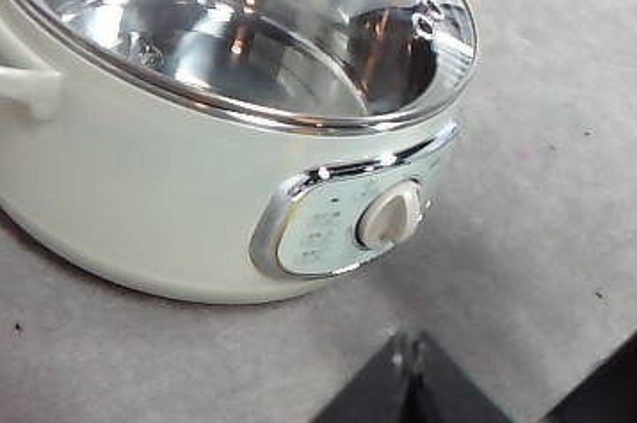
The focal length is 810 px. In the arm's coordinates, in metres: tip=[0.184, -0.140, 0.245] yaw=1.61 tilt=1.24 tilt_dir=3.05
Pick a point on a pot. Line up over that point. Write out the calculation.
Pot: pixel (148, 169)
Where the gripper would land: below the picture
Gap right in the picture ≈ -0.063 m
Gap up in the picture ≈ 0.182 m
Picture right, in the arm's axes = (cos(yaw), sin(yaw)) = (cos(1.61), sin(1.61)) = (-0.039, 0.999)
Picture up, in the arm's axes = (-sin(yaw), cos(yaw)) = (-0.999, -0.039)
Move = gap right · picture right + gap up · picture up = -0.063 · (-0.039, 0.999) + 0.182 · (-0.999, -0.039) = (-0.179, -0.070) m
Goal = tip + move = (0.184, -0.140) + (-0.179, -0.070) = (0.005, -0.210) m
Length of the move = √((-0.179)² + (-0.070)²) = 0.192 m
Lined up to begin with (within 0.02 m)? 0.192 ≥ 0.02, so no
